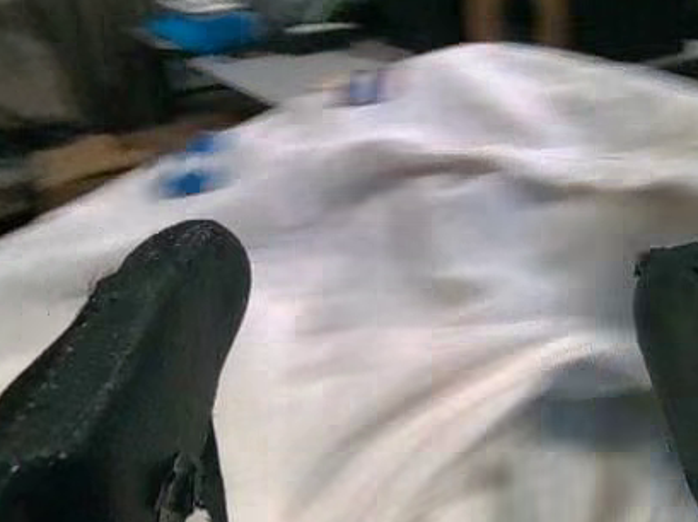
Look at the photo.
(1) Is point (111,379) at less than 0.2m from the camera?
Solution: Yes.
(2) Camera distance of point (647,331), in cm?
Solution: Approximately 9.8cm.
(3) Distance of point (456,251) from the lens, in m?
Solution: Approximately 0.224m.
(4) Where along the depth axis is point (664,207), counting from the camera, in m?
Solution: Approximately 0.175m.
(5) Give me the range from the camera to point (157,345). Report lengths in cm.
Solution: Approximately 7.3cm.
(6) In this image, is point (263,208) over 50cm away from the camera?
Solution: No.
